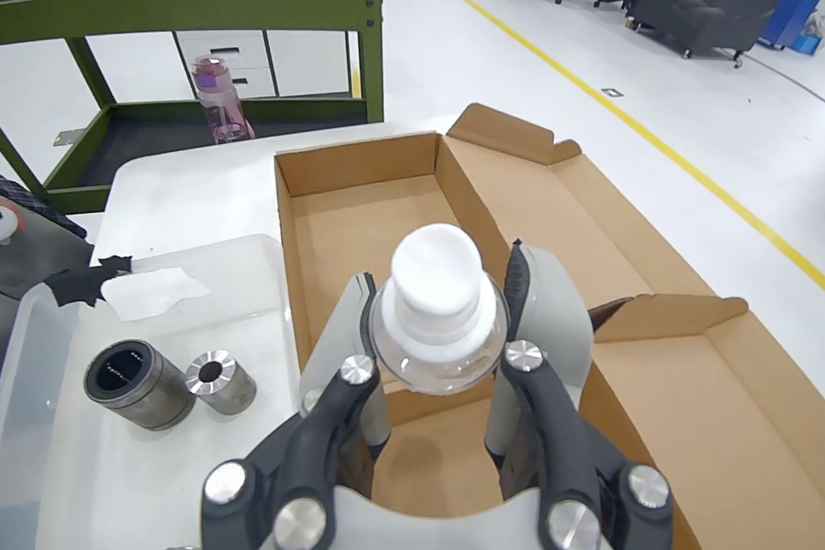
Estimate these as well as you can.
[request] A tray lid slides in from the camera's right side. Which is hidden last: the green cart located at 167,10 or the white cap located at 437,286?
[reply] the green cart
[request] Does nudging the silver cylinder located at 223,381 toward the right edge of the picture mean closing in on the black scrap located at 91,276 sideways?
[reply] no
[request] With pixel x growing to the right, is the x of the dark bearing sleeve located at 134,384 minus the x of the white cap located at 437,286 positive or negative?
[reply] negative
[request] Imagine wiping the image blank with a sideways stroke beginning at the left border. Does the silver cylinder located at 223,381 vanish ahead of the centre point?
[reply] yes
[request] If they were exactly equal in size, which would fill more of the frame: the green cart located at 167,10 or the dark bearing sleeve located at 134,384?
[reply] the dark bearing sleeve
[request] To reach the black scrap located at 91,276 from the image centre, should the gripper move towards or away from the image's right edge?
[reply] away from
